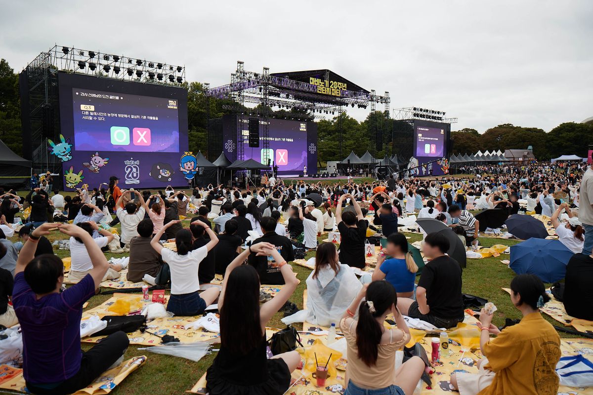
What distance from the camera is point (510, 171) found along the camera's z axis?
42.6 m

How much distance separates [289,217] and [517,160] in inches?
2587

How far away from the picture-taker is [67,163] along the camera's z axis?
64.6 ft

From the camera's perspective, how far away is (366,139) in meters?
53.5

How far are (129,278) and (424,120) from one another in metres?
39.8

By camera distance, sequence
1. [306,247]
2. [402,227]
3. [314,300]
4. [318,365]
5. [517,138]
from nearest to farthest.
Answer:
[318,365] → [314,300] → [306,247] → [402,227] → [517,138]

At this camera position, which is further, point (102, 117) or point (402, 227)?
point (102, 117)

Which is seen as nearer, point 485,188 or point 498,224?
point 498,224

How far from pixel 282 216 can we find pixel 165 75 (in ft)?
49.8

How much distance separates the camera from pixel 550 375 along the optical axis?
95.1 inches

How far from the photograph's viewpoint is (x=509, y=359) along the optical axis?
7.91 feet

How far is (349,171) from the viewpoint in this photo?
3544 centimetres

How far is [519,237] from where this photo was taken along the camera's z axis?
8.62m

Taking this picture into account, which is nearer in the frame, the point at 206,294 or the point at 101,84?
the point at 206,294

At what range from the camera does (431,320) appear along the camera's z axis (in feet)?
13.4

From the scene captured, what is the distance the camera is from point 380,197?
40.2 ft

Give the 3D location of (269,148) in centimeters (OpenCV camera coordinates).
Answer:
(-225, -399, 2953)

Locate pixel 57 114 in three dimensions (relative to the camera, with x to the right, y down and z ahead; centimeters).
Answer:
(-1297, -451, 1953)

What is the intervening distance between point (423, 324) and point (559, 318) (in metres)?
2.00

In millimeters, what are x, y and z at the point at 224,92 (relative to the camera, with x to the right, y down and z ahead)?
(-5241, -7602, 26109)

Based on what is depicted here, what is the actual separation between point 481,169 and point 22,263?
5316 centimetres

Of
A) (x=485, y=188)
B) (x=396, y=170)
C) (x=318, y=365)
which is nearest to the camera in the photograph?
(x=318, y=365)

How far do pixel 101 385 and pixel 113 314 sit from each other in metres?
1.83
